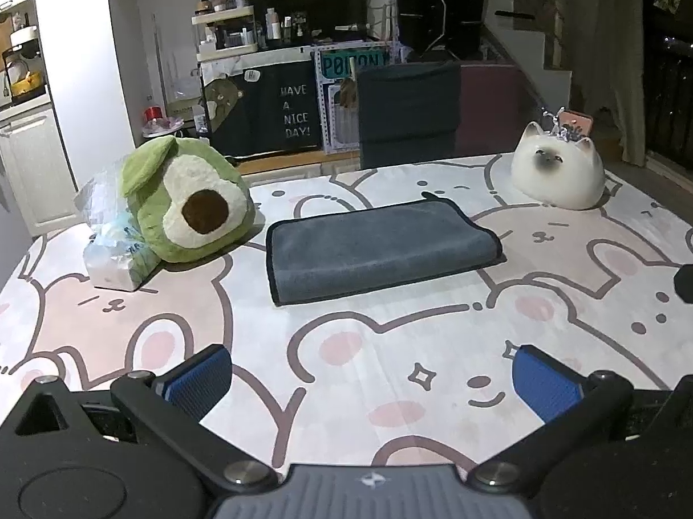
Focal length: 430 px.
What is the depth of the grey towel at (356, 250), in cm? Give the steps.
Physical span ≈ 30.6 cm
Edge pixels: (266, 268), (480, 226)
Span in the image = sqrt((480 - 266)^2 + (268 - 226)^2) = 218 px
Depth = focal length * physical span / span in the image = 430 * 30.6 / 218 = 60.4 cm
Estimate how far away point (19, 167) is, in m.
1.829
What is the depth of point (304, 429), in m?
0.357
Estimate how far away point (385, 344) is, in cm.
44.4
